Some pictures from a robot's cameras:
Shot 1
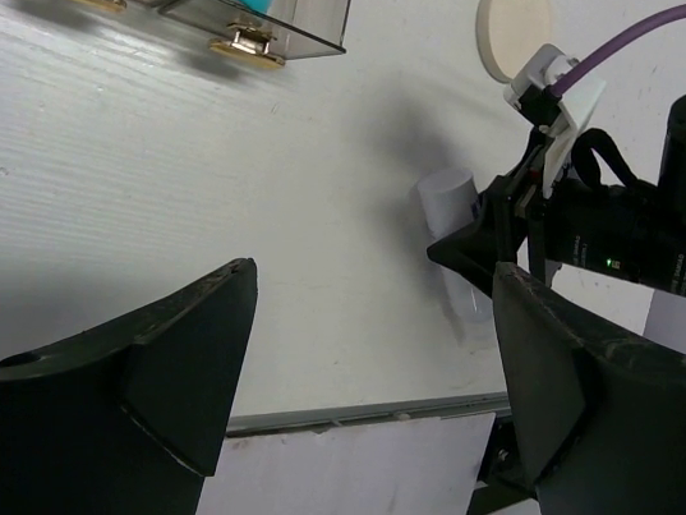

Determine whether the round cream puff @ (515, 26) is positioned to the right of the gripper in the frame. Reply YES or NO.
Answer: YES
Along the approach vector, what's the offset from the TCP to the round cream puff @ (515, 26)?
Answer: 310 mm
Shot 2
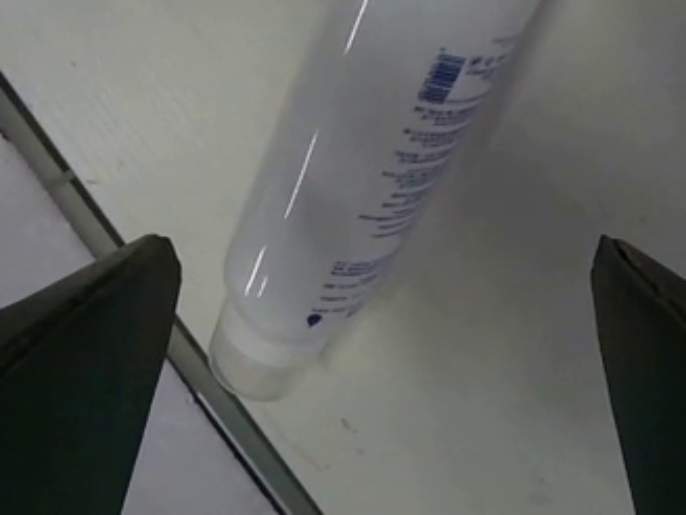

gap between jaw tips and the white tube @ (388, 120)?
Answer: 49 mm
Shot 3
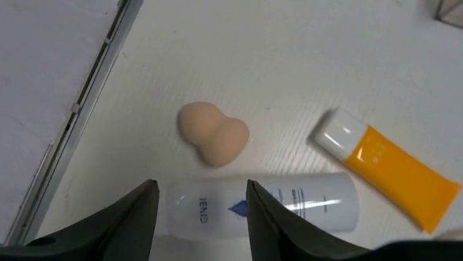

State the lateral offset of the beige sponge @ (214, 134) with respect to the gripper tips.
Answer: right by 6 mm
